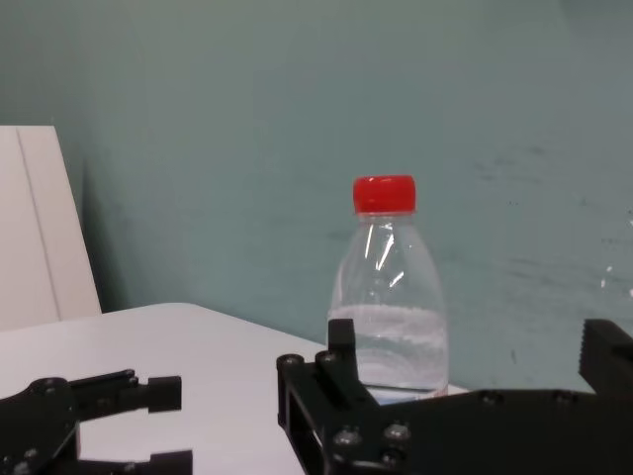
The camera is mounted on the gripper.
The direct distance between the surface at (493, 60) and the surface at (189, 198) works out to sixty centimetres.
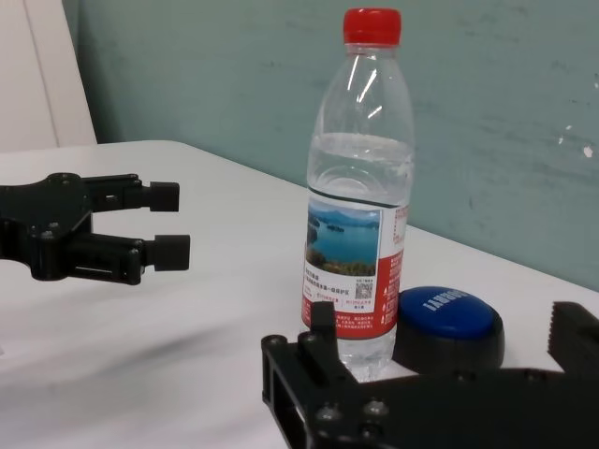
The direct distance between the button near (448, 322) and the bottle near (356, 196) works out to twelve centimetres.
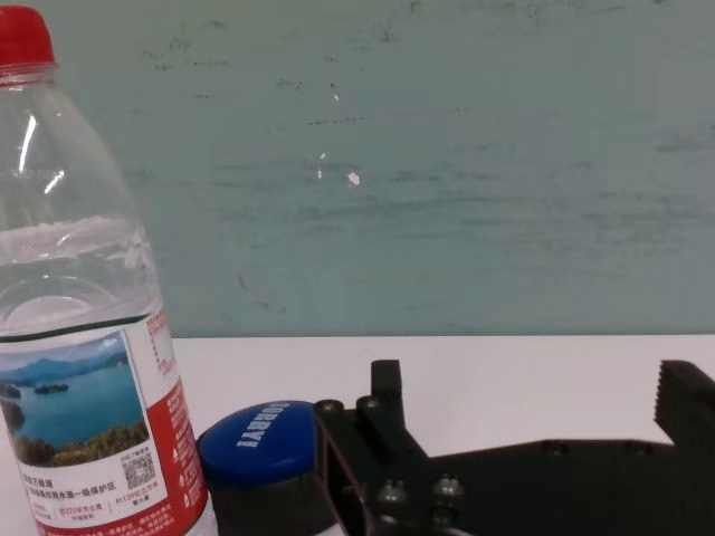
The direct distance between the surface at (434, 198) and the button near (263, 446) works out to twenty-four centimetres.
